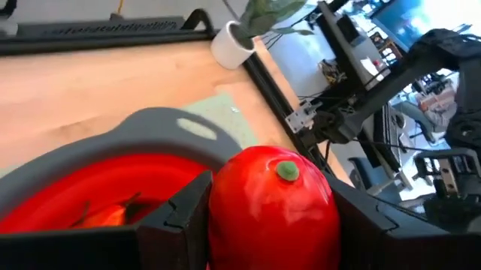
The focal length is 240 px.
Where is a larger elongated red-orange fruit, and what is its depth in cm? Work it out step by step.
Position in the image: (274, 202)
Endpoints: (208, 207), (336, 207)
Apparent size = 336 - 208 = 128 px
Real size ≈ 4.3 cm
Distance = focal length × real size / apparent size = 240 × 4.3 / 128 = 8.1 cm
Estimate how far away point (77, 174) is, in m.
0.133
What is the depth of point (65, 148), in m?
0.120
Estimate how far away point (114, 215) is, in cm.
16.2
